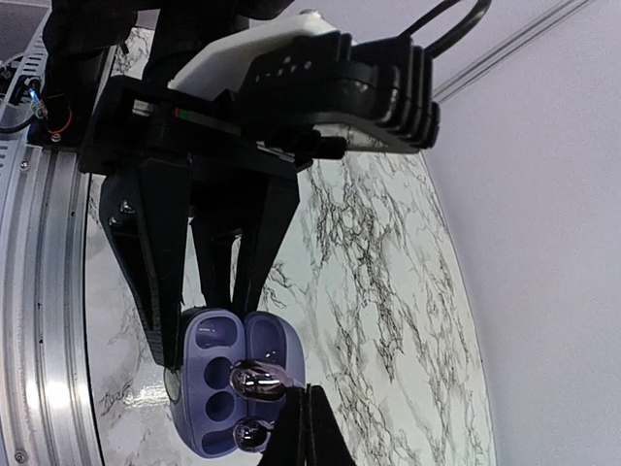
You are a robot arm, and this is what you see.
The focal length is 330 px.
Work out how far the point at <340, 207> is from the camera's viewpoint.
Answer: That's 51.6 cm.
Estimate depth: the earbud at <254, 380>.
Answer: Maybe 9.6 cm.
Along the camera's depth axis, how much farther is the point at <354, 338> than the point at <198, 166>?
Answer: The gap is 31.2 cm.
How far is the case at <206, 388> from where the picture was taken?
Answer: Maybe 11.1 cm.
The point at <20, 234> vs the point at <538, 429>: is the first one farther from the camera?
Answer: nope
Tell me how far into the scene the point at <87, 96> sits, measured from the camera.
Answer: 31.1 cm or so.
The point at <546, 180> — depth?
Answer: Roughly 56.5 cm.
How far is the case at <206, 388> from the earbud at <254, 380>?
Answer: approx 2.9 cm
